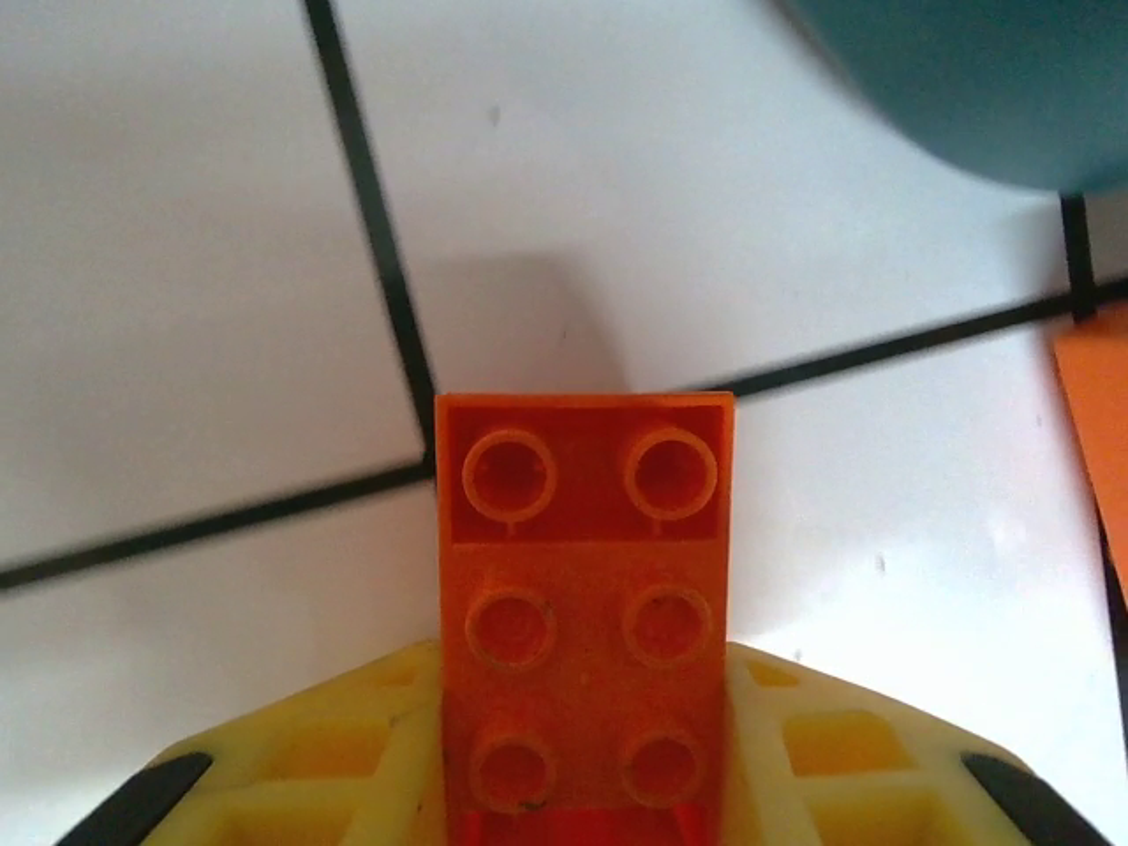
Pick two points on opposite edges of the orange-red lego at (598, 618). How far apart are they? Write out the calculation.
Actual size: about 3.0 cm
Edge pixels: (438, 620), (727, 618)
Size in the image = sqrt((727 - 438)^2 + (620 - 618)^2) = 289 px
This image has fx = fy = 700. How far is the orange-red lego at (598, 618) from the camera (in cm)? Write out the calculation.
Depth = focal length * actual size / size in the image = 700 * 3.0 / 289 = 7.3 cm
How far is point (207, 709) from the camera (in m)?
0.097
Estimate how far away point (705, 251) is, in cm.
9.7
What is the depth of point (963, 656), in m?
0.111
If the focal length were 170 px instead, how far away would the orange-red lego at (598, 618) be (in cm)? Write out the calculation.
Depth = focal length * actual size / size in the image = 170 * 3.0 / 289 = 1.8 cm
